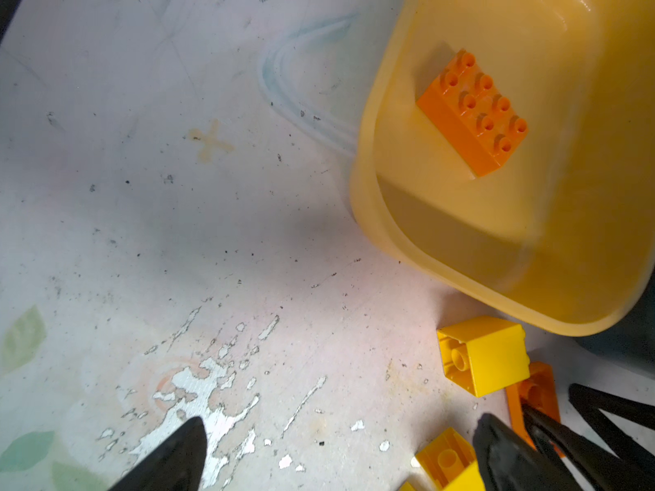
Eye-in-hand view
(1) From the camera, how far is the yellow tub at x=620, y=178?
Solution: Relative to the camera, the yellow tub at x=620, y=178 sits at a depth of 16.0 centimetres.
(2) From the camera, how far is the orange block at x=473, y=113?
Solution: Relative to the camera, the orange block at x=473, y=113 sits at a depth of 16.8 centimetres.
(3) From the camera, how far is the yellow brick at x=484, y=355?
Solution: Relative to the camera, the yellow brick at x=484, y=355 sits at a depth of 15.3 centimetres.
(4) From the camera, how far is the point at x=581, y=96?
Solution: Relative to the camera, the point at x=581, y=96 sits at a depth of 20.4 centimetres.
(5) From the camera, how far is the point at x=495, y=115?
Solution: Relative to the camera, the point at x=495, y=115 sits at a depth of 17.0 centimetres.
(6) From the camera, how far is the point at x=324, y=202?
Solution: Relative to the camera, the point at x=324, y=202 sits at a depth of 17.4 centimetres.
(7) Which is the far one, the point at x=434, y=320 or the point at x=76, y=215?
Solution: Between the point at x=434, y=320 and the point at x=76, y=215, the object deeper in the scene is the point at x=434, y=320.
